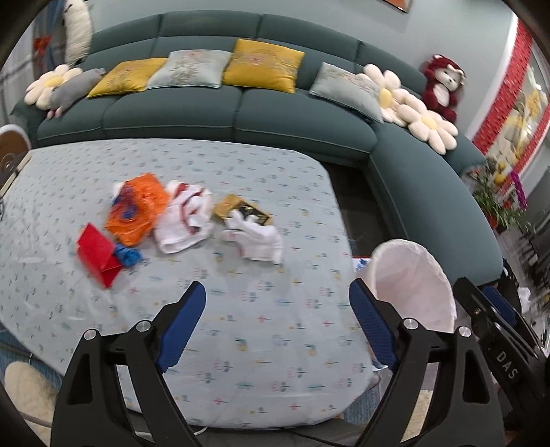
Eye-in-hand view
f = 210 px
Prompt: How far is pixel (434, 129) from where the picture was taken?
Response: ~1058 millimeters

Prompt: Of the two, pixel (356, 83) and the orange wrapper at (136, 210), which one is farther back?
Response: Pixel (356, 83)

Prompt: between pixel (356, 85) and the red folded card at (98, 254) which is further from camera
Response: Pixel (356, 85)

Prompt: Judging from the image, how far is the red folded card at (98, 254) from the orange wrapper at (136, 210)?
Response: ~95 millimeters

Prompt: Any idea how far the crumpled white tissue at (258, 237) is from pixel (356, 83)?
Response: ~1145 millimeters

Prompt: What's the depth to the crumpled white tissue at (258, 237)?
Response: ~275 millimeters

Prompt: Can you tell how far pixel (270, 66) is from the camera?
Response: ~895 millimeters

